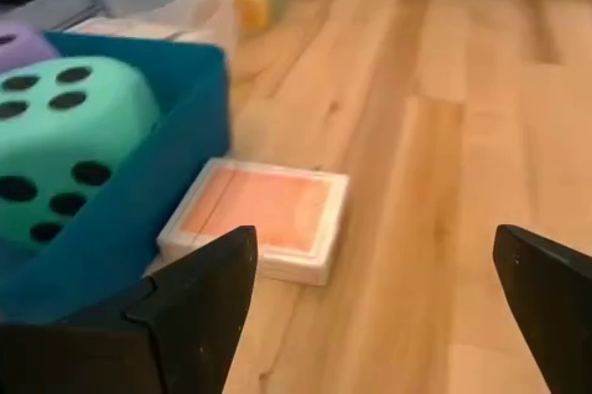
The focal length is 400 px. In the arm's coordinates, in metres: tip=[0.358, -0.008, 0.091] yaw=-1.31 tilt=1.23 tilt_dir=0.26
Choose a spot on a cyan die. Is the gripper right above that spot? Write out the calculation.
Cyan die: at (50, 125)
Spot straight below the gripper: (374, 392)
Offset right in the picture ~ -0.142 m
Offset up in the picture ~ 0.077 m
Picture right, in the arm's axes = (cos(yaw), sin(yaw)) = (cos(-1.31), sin(-1.31)) = (0.258, -0.966)
Picture up, in the arm's axes = (-sin(yaw), cos(yaw)) = (0.966, 0.258)
Move = offset right * picture right + offset up * picture up = -0.142 * (0.258, -0.966) + 0.077 * (0.966, 0.258) = (0.038, 0.157) m
New position = tip + move = (0.358, -0.008) + (0.038, 0.157) = (0.396, 0.149) m
Distance to move = sqrt(0.038**2 + 0.157**2) = 0.162 m
Lined up (within 0.02 m)? 0.162 >= 0.02, so no
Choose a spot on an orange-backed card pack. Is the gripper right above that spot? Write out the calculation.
Orange-backed card pack: at (281, 200)
Spot straight below the gripper: (374, 392)
Offset right in the picture ~ -0.048 m
Offset up in the picture ~ 0.095 m
Picture right, in the arm's axes = (cos(yaw), sin(yaw)) = (cos(-1.31), sin(-1.31)) = (0.258, -0.966)
Picture up, in the arm's axes = (-sin(yaw), cos(yaw)) = (0.966, 0.258)
Move = offset right * picture right + offset up * picture up = -0.048 * (0.258, -0.966) + 0.095 * (0.966, 0.258) = (0.079, 0.071) m
New position = tip + move = (0.358, -0.008) + (0.079, 0.071) = (0.437, 0.063) m
Distance to move = sqrt(0.079**2 + 0.071**2) = 0.106 m
Lined up (within 0.02 m)? 0.106 >= 0.02, so no
